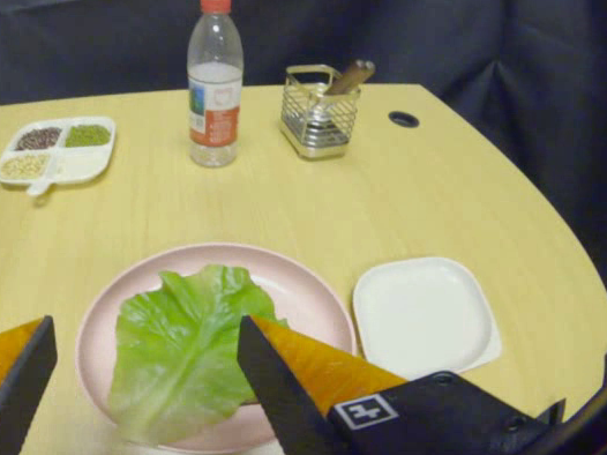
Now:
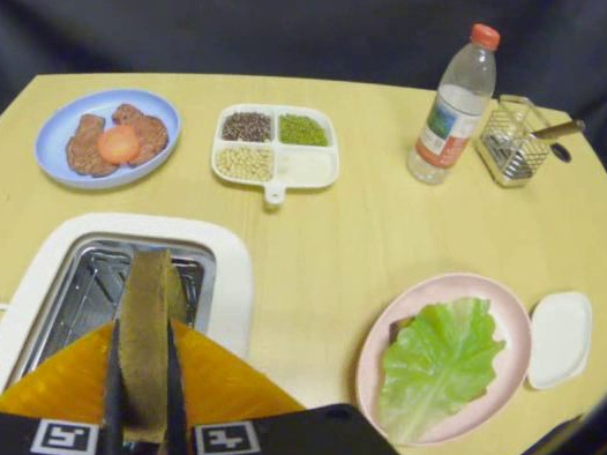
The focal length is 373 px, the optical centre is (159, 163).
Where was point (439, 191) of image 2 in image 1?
[222, 171]
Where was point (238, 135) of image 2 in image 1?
[26, 146]
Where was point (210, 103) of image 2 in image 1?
[16, 124]
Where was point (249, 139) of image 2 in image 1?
[35, 148]
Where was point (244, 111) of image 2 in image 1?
[41, 127]
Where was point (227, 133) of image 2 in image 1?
[19, 146]
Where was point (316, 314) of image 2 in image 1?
[57, 292]
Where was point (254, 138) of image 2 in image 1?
[39, 146]
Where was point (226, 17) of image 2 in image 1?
[46, 49]
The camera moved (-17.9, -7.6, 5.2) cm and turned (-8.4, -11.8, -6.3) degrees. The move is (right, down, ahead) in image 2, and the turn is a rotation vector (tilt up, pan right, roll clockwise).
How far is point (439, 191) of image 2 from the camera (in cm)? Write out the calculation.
Same point in image 1: (222, 171)
Lens distortion: too large to triangulate
Depth ≈ 37.7 cm
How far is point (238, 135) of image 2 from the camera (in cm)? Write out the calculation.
Same point in image 1: (26, 146)
Lens distortion: too large to triangulate
Depth ≈ 47.0 cm
